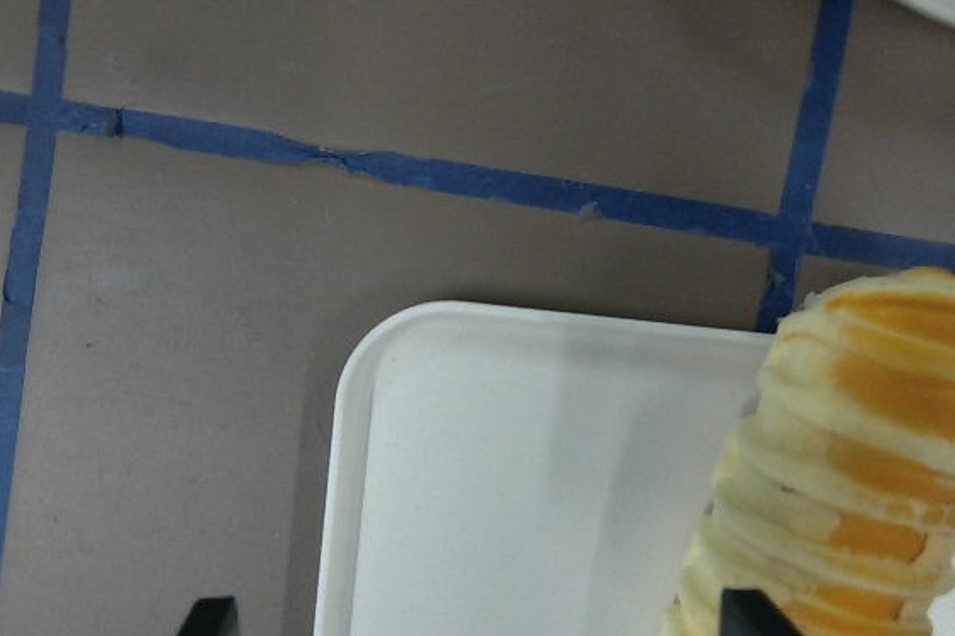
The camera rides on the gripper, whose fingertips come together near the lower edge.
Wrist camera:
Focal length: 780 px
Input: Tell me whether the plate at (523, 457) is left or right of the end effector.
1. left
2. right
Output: 2
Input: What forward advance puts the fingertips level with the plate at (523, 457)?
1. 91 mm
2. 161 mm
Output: 1
